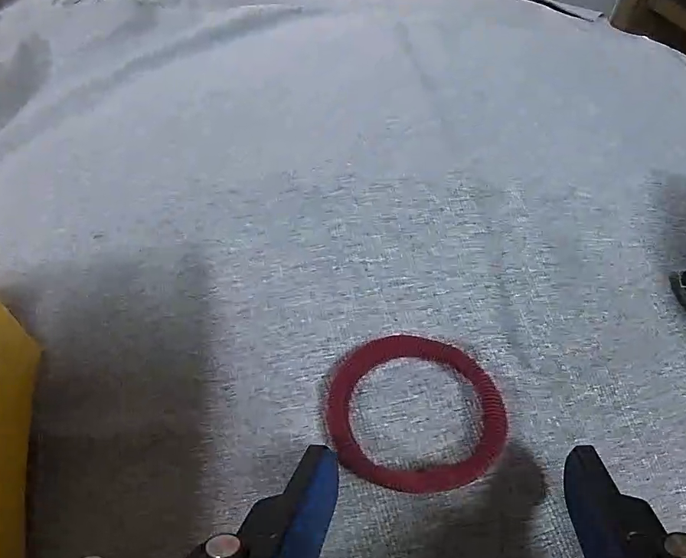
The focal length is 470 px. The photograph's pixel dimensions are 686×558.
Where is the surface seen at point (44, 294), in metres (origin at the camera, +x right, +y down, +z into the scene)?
(-0.129, 0.002, 0.172)

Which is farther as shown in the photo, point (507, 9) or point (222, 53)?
point (507, 9)

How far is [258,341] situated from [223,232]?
5.6 cm

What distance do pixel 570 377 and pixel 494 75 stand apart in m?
0.239

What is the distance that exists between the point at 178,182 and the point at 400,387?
14.4 centimetres

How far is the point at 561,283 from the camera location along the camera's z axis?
0.546ft

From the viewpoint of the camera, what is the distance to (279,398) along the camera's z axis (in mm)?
141

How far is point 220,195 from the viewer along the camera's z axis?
0.666 ft

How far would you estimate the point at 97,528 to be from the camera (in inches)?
4.53

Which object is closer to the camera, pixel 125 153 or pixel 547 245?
pixel 547 245

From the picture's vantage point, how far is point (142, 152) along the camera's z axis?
0.759 ft

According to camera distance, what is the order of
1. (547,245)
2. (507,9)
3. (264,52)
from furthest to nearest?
(507,9) > (264,52) > (547,245)

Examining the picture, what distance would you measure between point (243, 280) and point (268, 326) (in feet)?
0.077

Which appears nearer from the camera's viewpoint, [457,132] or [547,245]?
[547,245]

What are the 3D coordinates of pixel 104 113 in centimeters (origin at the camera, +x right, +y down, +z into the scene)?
(-16.0, -10.9, 26.7)

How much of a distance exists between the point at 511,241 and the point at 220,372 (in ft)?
0.399

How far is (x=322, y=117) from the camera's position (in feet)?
0.806

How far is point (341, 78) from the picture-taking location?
0.280 m

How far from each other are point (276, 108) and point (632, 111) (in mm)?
252

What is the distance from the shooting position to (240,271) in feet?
0.570

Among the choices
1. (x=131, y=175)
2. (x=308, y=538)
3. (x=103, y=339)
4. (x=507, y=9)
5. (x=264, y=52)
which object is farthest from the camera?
(x=507, y=9)

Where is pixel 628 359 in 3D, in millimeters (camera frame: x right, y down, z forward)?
(101, 28, 143)

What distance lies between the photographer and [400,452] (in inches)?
5.01
